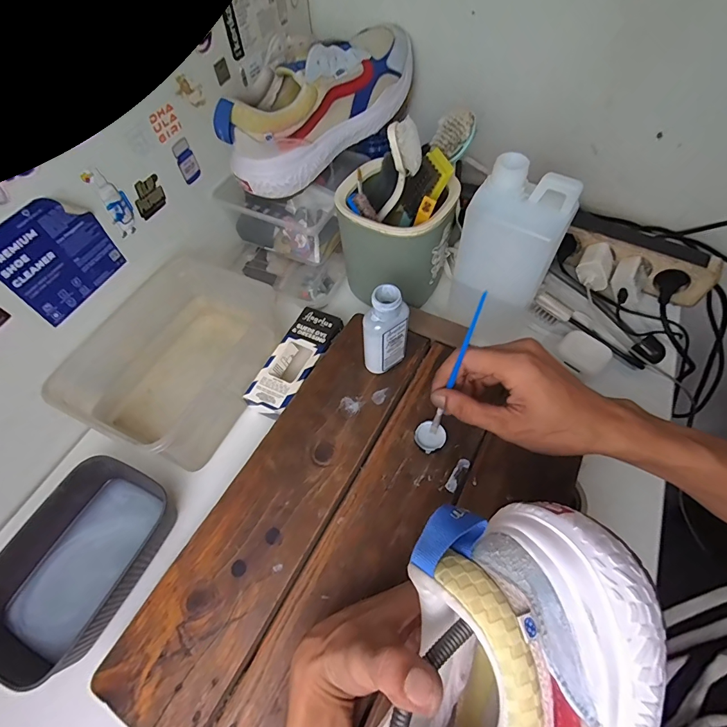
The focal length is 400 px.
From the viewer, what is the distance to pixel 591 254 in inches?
20.04

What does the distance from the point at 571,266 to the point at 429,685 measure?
533 millimetres

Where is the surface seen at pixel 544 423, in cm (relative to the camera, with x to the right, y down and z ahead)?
(13.3, 4.4, 29.3)

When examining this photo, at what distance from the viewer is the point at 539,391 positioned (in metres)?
0.285

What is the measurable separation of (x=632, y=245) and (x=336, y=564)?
1.664ft

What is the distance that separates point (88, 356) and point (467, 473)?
414 mm

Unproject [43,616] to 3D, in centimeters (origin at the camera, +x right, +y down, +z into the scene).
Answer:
(-28.3, 22.4, 35.3)

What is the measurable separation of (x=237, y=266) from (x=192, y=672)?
473 mm

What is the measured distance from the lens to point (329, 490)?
37.3 centimetres

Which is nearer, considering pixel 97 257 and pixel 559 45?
pixel 97 257

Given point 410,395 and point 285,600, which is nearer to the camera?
point 285,600

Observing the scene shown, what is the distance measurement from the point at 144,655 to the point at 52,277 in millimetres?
337

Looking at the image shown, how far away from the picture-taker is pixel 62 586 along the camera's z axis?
0.365 meters

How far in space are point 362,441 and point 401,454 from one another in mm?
41

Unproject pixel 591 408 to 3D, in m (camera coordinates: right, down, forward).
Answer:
(0.166, 0.033, 0.290)

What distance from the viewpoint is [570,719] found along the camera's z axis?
171 millimetres

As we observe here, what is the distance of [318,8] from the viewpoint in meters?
0.554

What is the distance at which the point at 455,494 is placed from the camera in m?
0.368

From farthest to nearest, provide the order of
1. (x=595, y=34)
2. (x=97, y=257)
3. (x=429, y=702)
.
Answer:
(x=595, y=34) > (x=97, y=257) > (x=429, y=702)

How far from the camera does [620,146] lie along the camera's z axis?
54.1 centimetres

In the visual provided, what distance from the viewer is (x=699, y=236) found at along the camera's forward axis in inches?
22.47

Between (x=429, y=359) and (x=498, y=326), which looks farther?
(x=498, y=326)

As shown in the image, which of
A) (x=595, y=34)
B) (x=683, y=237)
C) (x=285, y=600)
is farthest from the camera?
(x=683, y=237)
